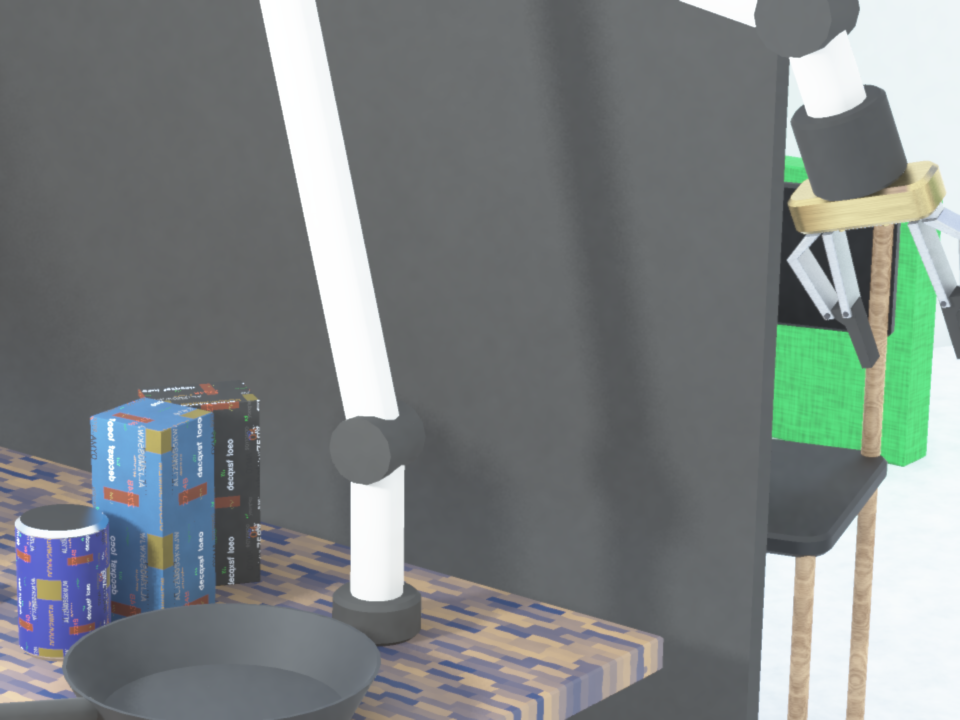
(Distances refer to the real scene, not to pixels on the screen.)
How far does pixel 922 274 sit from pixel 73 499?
9.939ft

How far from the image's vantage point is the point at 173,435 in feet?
7.031

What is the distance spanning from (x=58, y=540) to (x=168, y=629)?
4.41 inches

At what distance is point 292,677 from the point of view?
2.096 metres

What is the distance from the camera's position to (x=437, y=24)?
2371 millimetres

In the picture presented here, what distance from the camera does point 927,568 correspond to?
4785mm

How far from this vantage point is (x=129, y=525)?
216.9cm

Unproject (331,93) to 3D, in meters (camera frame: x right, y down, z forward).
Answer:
(-0.117, -0.210, 2.103)

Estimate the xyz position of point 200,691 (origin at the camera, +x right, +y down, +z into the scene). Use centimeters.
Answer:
(-21.6, 25.6, 206.6)

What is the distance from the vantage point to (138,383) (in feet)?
8.870

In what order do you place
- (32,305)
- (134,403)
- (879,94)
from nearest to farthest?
(879,94) < (134,403) < (32,305)

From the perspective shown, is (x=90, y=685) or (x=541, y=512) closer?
(x=90, y=685)

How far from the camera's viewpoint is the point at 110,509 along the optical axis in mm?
2177

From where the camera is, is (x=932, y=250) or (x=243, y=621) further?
(x=243, y=621)

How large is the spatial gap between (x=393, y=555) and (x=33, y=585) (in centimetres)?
28.8

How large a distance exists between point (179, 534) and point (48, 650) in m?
0.141

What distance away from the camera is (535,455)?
7.888 feet
